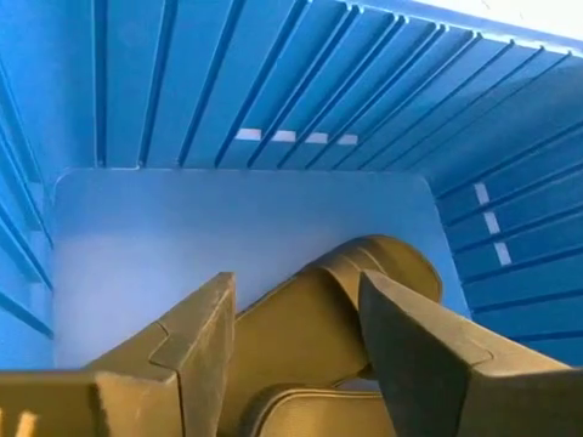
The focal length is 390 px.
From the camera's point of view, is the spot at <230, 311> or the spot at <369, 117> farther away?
the spot at <369, 117>
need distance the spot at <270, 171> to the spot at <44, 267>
20.5 centimetres
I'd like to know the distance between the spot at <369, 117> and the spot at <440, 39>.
8.1 centimetres
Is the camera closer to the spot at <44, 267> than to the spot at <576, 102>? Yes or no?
yes
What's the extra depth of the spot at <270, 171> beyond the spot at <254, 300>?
5.4 centimetres
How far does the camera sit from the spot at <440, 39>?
25.6 centimetres
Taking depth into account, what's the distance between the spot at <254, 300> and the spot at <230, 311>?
23.1 centimetres
